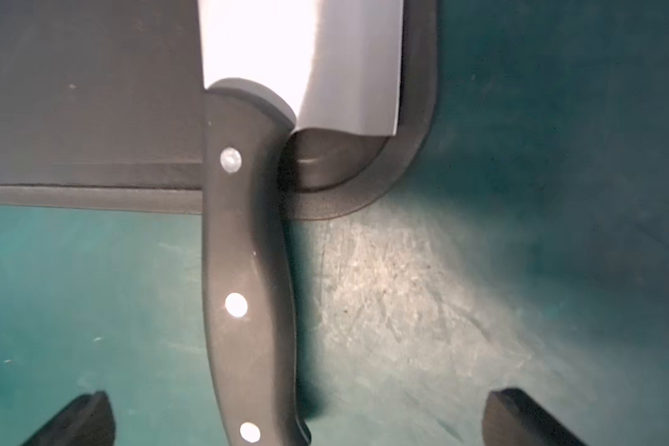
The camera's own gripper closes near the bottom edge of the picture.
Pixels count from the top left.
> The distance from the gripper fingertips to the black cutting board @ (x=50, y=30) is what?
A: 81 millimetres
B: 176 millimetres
B: 176 millimetres
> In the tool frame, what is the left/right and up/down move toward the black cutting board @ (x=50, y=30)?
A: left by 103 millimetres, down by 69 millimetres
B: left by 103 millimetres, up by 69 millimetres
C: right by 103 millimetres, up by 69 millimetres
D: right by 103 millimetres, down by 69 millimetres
B: left by 103 millimetres, up by 69 millimetres
